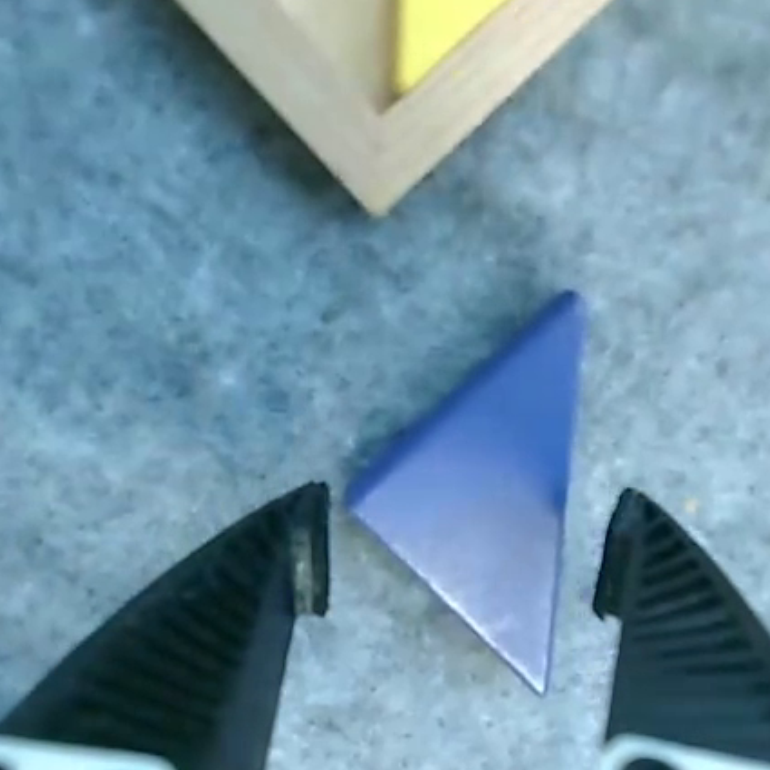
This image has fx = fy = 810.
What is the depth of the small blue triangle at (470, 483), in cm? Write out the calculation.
True size ≈ 3.2 cm
Edge pixels: (363, 473), (565, 493)
Apparent size = √((565 - 363)² + (493 - 473)²) = 203 px
Distance = focal length × true size / apparent size = 810 × 3.2 / 203 = 12.8 cm
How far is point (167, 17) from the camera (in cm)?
11.4
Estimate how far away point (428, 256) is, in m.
0.125
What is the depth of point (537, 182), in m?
0.124
